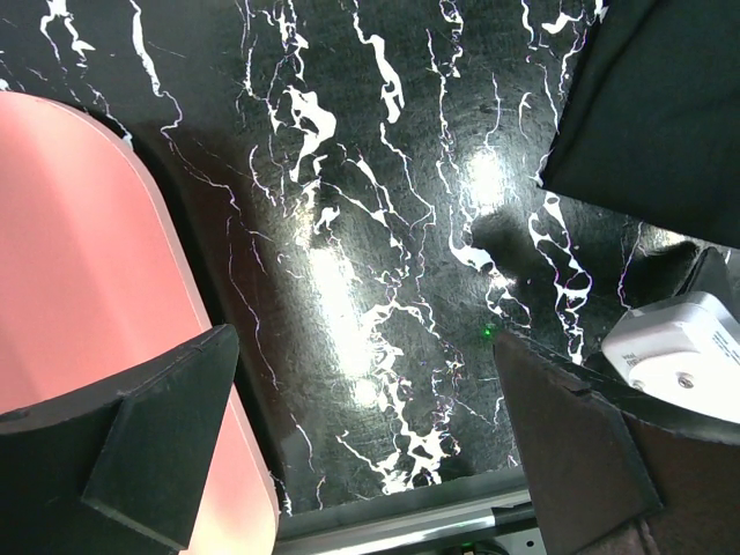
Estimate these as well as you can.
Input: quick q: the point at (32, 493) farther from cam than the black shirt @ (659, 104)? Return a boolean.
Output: False
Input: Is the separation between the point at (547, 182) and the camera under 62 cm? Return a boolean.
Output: True
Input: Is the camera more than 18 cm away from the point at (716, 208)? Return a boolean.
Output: True
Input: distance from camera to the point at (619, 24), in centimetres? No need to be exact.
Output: 27 cm.
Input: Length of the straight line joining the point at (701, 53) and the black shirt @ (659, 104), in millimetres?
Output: 35 mm.
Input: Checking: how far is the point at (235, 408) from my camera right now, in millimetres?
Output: 315 mm.
